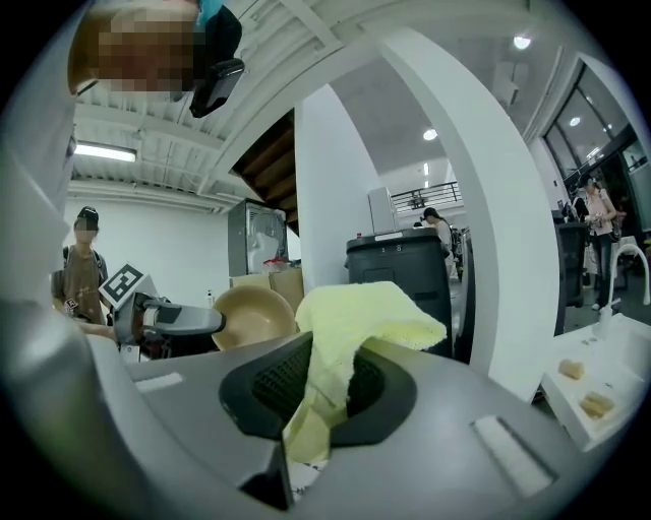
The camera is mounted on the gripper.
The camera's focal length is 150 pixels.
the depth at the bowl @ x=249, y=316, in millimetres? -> 216 mm
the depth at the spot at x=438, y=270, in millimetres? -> 626 mm
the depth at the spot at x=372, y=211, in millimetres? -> 1946 mm
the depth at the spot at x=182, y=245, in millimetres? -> 2199 mm
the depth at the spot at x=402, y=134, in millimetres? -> 3151 mm
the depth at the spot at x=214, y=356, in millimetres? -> 58 mm
